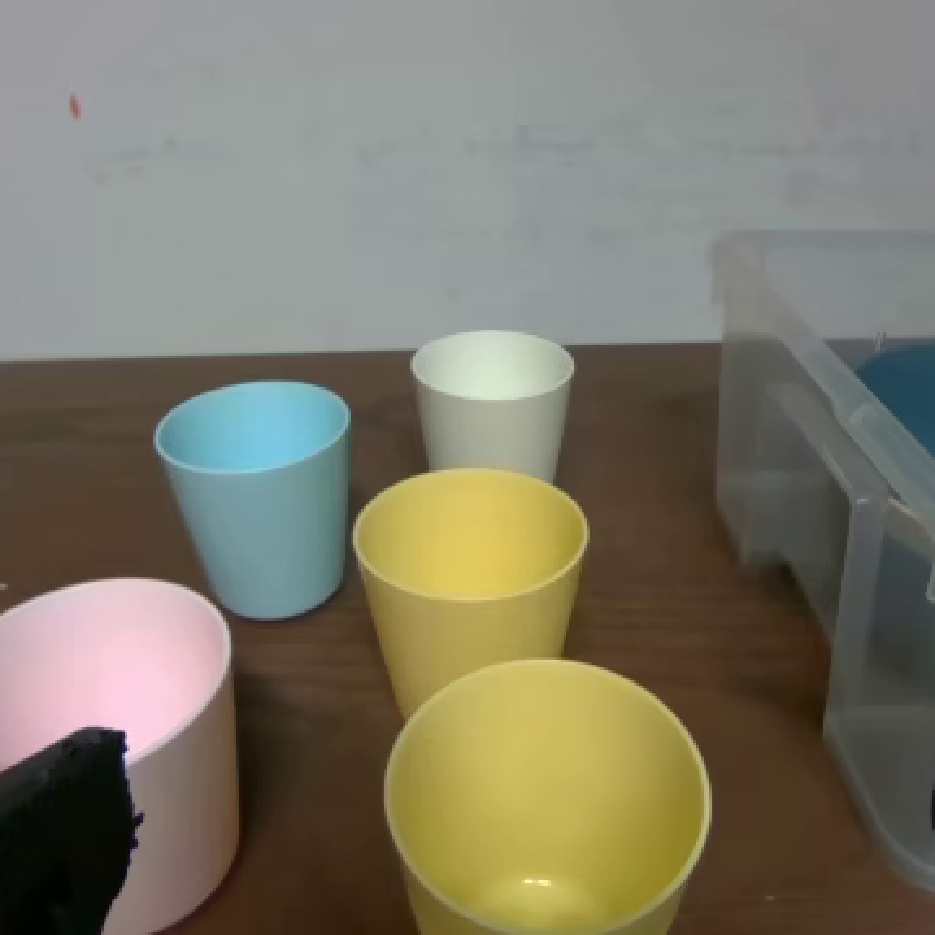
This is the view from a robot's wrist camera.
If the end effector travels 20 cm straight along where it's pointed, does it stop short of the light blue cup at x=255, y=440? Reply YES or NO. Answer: YES.
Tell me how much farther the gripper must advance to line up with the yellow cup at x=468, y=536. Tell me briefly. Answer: 20.4 cm.
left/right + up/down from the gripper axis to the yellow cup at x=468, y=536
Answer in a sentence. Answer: The in-plane displacement from the gripper axis to the yellow cup at x=468, y=536 amounts to 1.8 cm left and 9.1 cm down.
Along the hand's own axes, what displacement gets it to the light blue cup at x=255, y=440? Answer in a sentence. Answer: Move the gripper 11.3 cm left, 7.7 cm down and 26.2 cm forward.
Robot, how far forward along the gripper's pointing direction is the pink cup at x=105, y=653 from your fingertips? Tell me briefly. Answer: Around 13.6 cm to go.
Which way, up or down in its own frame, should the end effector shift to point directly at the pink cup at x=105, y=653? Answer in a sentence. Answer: For pointing at the pink cup at x=105, y=653, the required vertical shift in gripper coordinates is down.
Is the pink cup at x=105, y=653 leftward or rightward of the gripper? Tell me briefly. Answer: The pink cup at x=105, y=653? left.
